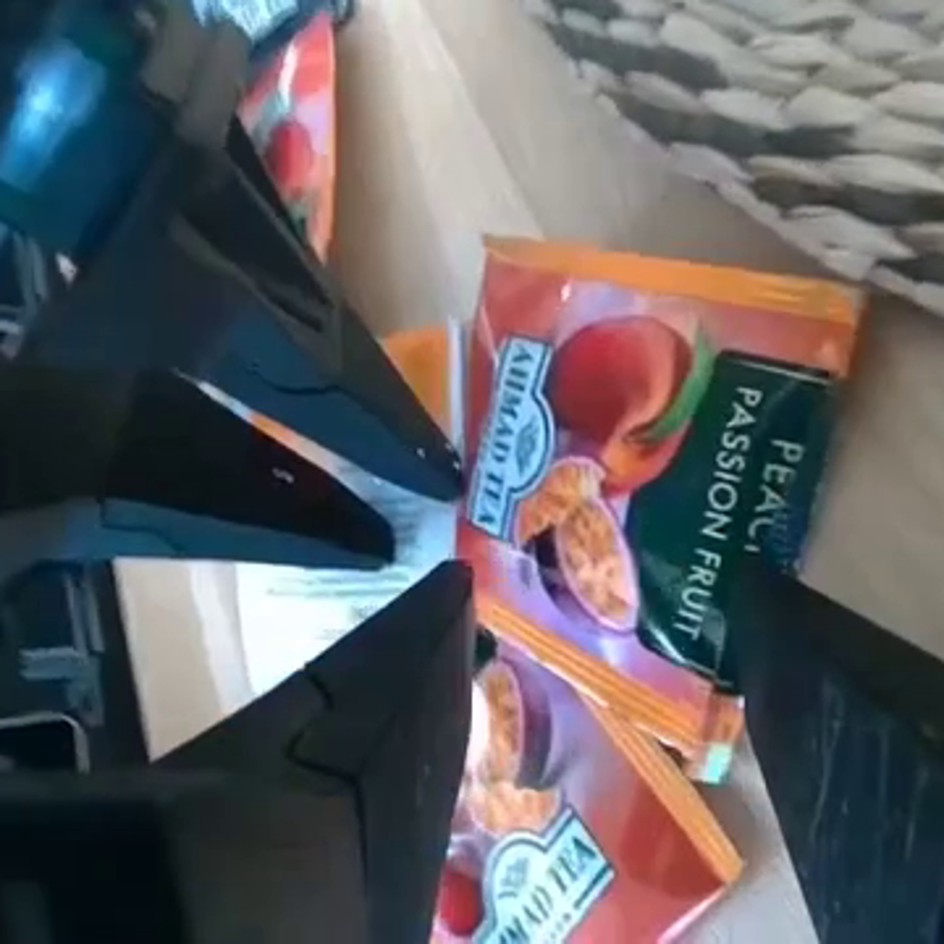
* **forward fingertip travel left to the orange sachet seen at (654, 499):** 13 mm
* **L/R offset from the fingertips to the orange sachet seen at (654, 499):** Right: 6 mm
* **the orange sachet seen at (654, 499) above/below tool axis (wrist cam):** Up: 11 mm
